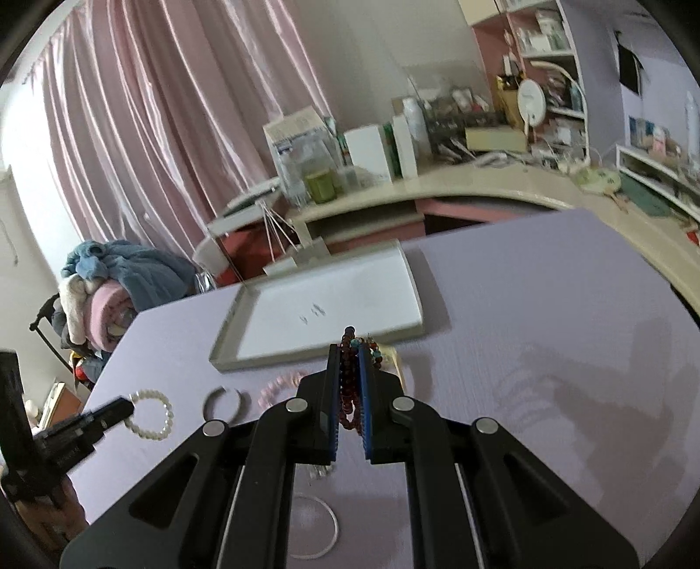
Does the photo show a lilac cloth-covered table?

yep

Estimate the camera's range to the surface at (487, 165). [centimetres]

roughly 72.3 centimetres

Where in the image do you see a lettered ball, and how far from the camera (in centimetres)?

I don't see a lettered ball.

